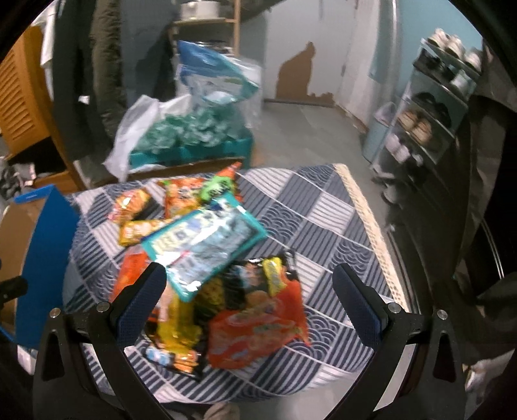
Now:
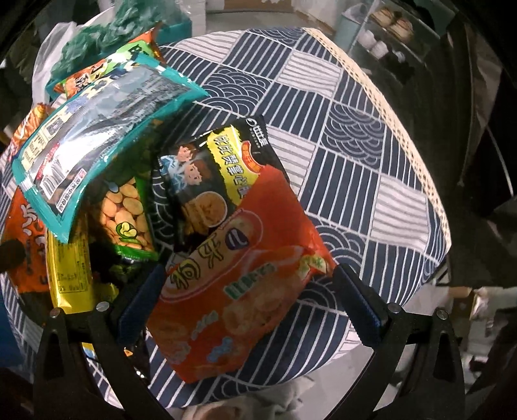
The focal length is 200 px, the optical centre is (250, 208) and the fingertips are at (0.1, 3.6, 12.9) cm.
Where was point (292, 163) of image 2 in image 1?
[306, 279]
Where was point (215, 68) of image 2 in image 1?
[270, 203]
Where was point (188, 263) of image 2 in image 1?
[242, 313]
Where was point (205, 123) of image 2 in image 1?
[262, 248]
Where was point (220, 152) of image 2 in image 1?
[269, 271]
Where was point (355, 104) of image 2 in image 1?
[356, 238]
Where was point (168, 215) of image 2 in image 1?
[236, 297]
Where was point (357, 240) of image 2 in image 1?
[336, 325]
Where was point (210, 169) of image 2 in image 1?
[262, 279]
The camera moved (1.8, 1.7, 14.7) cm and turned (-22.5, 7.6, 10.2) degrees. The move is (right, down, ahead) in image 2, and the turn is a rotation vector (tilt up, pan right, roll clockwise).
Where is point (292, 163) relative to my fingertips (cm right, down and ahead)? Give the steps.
Same point in image 1: (306, 279)
Lens distortion: too large to triangulate
Depth ≈ 17.7 cm
Right of the camera = (x - centre x) · depth / focal length = (292 - 250) · 17.7 / 200 = 3.7 cm
Down from the camera = (y - centre y) · depth / focal length = (163 - 208) · 17.7 / 200 = -4.0 cm
From the fingertips = (right, down, depth) - fingertips = (3.7, -4.0, 17.7) - (0.1, 3.6, 12.9) = (3.6, -7.6, 4.8) cm
Would closing now pinch that exact spot? no
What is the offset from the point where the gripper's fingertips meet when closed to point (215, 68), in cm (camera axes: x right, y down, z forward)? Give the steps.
Same point in image 1: (270, 203)
Lens distortion: too large to triangulate
Depth ≈ 20.1 cm
Right of the camera ≈ -4.4 cm
Down from the camera ≈ -17.4 cm
From the fingertips = (right, down, depth) - fingertips = (-4.4, -17.4, 20.1) - (0.1, 3.6, 12.9) = (-4.5, -21.0, 7.2) cm
Would closing now pinch that exact spot? no
